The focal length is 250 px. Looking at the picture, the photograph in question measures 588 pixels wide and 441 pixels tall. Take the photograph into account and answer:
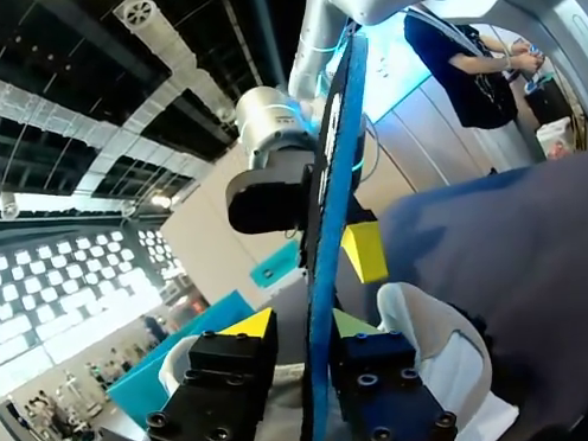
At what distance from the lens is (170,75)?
3.954 meters

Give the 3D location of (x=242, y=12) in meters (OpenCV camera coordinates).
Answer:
(-1.093, -4.185, 3.696)

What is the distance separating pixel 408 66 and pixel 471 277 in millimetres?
1791

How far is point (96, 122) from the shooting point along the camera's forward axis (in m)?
3.415

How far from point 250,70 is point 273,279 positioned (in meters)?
5.778

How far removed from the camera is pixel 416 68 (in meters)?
1.402

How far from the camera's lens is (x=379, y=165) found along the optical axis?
6.750 ft

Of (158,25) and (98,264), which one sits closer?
(158,25)

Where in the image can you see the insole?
(334, 161)

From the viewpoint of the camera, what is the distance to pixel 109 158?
4.511 meters

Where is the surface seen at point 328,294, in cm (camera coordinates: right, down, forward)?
(1.2, 2.6, 8.5)

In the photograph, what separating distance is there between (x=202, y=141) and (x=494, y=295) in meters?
7.513

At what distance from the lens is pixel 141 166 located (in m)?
5.922

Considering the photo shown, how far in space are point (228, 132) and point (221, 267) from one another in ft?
18.052

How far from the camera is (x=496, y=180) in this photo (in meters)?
0.368

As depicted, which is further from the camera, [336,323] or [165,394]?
[165,394]

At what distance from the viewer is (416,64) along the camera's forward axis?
1.391 metres

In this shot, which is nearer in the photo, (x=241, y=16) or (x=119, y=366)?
(x=241, y=16)
